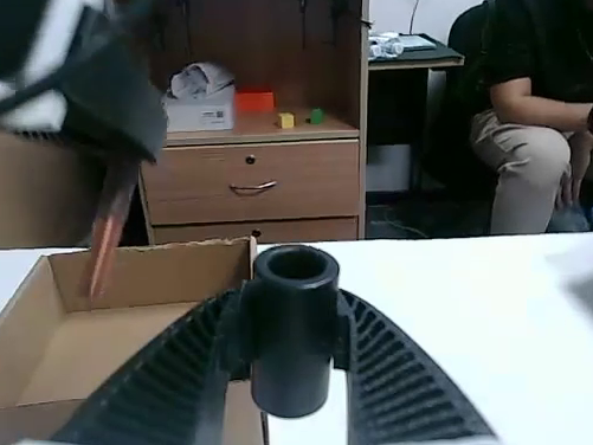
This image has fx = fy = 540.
When pixel (498,25) and pixel (5,238) are compared by camera distance, the farther is pixel (498,25).
From the viewpoint of this photo, pixel (201,186) is 111.4 cm away.
As for pixel (579,116) and pixel (463,127), the farther away is pixel (463,127).
Pixel (517,195) has a depth from the camera of 115.1 cm.
The distance from the camera to pixel (501,128) comes out to 123.9 cm.
